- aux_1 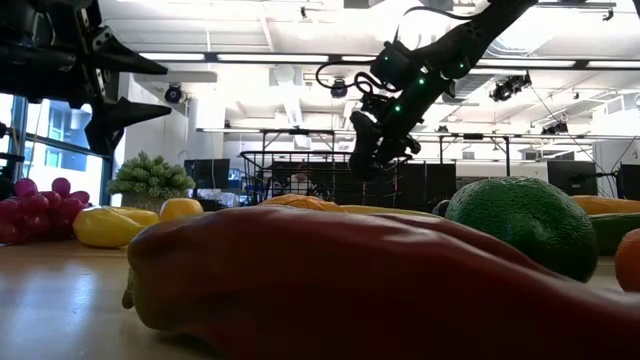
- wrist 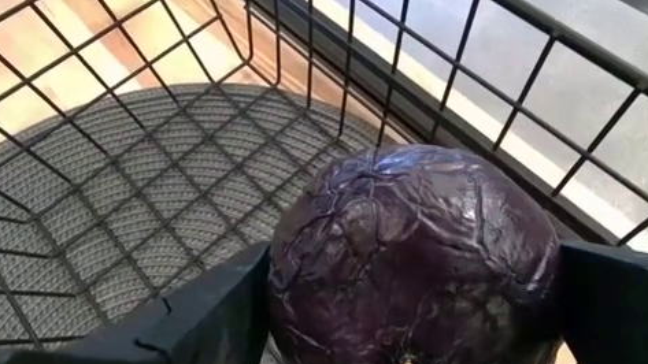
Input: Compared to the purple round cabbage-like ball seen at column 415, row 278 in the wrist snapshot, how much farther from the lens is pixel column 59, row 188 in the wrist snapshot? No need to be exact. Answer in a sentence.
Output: Relative to the purple round cabbage-like ball seen at column 415, row 278 in the wrist snapshot, pixel column 59, row 188 in the wrist snapshot is further back by 20cm.
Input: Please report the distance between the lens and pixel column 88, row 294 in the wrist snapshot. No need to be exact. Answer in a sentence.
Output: Pixel column 88, row 294 in the wrist snapshot is at a depth of 24cm.
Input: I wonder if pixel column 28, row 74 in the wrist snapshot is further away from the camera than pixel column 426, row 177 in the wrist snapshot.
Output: yes
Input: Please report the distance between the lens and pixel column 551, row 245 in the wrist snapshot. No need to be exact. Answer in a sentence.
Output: From the look of it, pixel column 551, row 245 in the wrist snapshot is 9cm from the camera.
